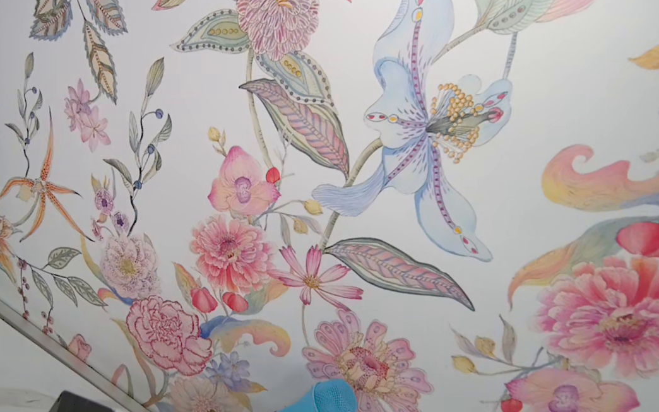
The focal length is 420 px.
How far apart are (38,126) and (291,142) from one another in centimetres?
41.6

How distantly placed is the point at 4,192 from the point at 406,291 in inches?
26.55

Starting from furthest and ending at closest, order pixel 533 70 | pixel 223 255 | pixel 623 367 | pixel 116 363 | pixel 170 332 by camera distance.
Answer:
pixel 116 363, pixel 170 332, pixel 223 255, pixel 623 367, pixel 533 70

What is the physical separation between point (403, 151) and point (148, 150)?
0.33 m

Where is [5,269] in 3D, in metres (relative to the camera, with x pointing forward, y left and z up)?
(0.685, 0.619, -0.111)

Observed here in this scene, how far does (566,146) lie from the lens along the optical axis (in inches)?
17.24

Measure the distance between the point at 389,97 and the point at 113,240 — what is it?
0.44 meters

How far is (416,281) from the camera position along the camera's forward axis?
19.66 inches

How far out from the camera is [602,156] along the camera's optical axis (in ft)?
1.43

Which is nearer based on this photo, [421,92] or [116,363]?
[421,92]

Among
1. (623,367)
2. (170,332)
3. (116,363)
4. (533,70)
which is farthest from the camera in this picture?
(116,363)

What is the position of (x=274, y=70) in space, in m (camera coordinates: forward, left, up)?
(0.476, 0.066, 0.140)

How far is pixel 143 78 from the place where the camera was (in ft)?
1.69

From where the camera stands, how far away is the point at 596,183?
440mm

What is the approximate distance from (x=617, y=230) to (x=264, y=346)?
0.39m

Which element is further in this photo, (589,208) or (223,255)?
(223,255)

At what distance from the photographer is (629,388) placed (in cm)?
47.9

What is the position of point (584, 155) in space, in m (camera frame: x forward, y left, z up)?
(0.437, -0.212, 0.039)

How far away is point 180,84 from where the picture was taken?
0.51 metres

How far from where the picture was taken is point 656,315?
0.46 metres

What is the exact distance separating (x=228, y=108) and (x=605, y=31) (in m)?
0.35

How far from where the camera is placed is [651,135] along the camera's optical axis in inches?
16.67

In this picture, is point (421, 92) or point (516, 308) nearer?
point (421, 92)
